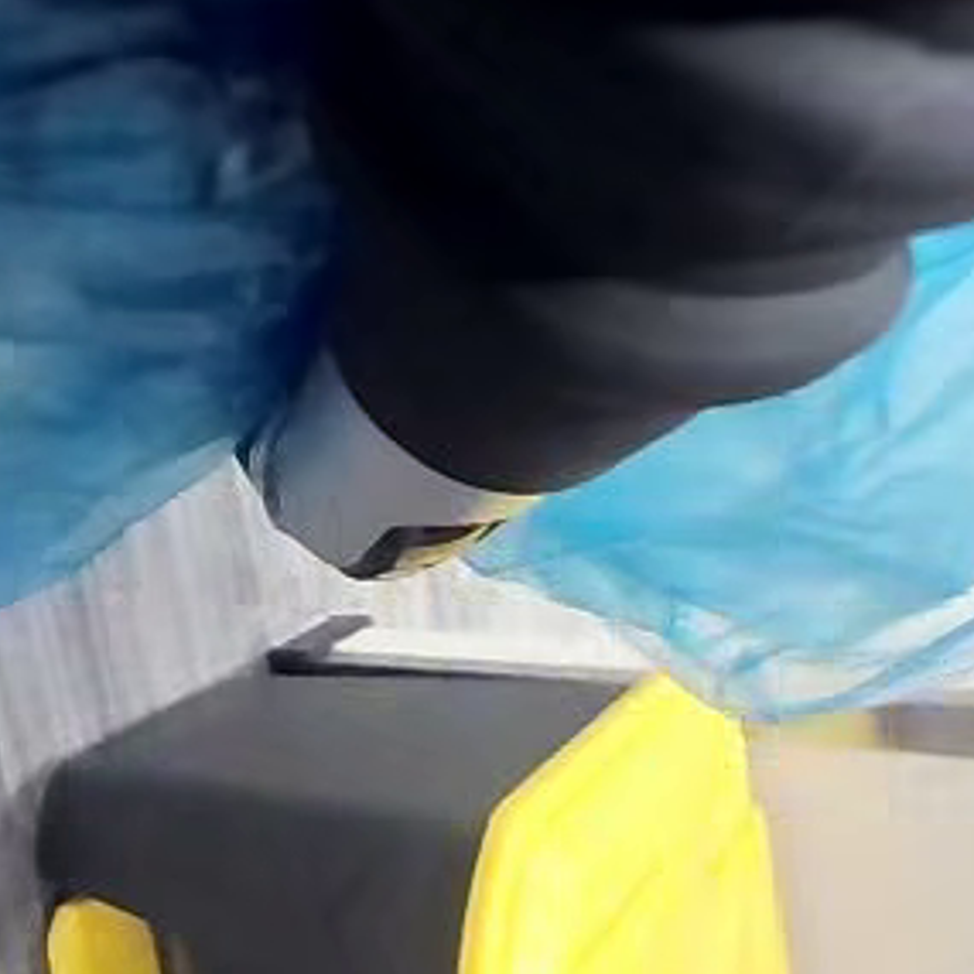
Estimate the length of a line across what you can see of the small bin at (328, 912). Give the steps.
Real size: about 49.6 cm
Edges: (52, 912), (777, 912)
Size in pixels = 777 - 52 = 725 px
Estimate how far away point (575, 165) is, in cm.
6.1
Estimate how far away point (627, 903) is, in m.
0.54
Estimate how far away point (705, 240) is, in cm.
6.2
